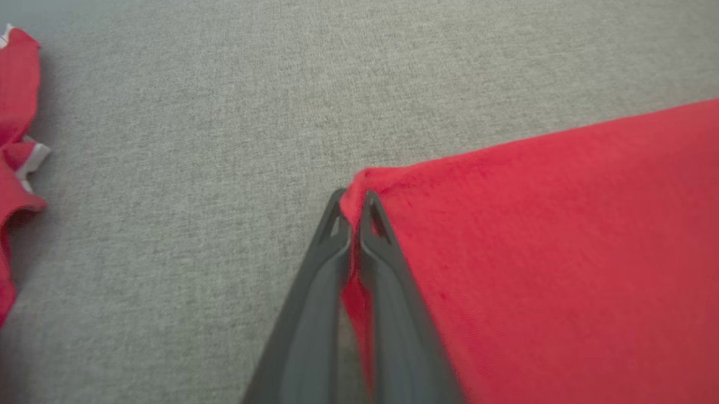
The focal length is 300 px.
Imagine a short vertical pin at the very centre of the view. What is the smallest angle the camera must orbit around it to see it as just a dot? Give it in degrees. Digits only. 26
